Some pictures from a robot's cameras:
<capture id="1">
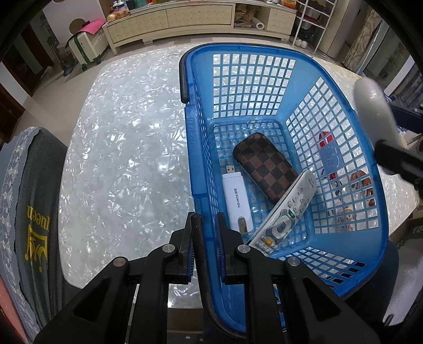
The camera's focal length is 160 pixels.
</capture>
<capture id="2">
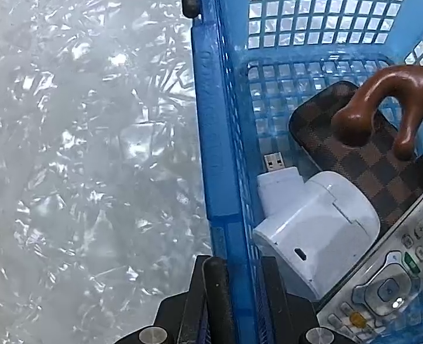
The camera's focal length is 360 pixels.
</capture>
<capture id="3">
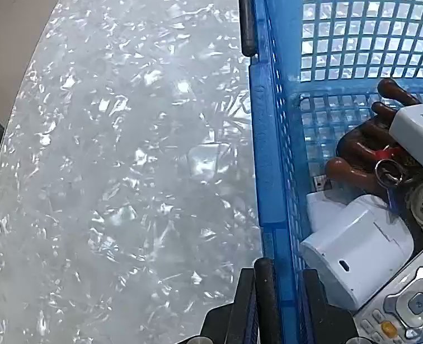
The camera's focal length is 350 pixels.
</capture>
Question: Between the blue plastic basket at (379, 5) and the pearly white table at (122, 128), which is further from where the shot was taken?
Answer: pearly white table

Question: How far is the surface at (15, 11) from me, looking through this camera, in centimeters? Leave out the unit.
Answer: 124.6

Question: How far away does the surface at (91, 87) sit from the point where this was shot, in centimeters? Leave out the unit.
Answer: 32.0

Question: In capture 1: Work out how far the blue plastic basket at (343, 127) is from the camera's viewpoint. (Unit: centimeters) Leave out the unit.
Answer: 13.2

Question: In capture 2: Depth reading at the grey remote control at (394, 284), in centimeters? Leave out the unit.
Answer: 17.6

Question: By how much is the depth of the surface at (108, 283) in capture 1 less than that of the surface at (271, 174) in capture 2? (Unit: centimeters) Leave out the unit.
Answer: 16.7

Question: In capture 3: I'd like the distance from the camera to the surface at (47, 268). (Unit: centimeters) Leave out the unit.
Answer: 26.1

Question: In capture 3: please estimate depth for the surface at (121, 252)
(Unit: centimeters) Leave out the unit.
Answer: 25.2

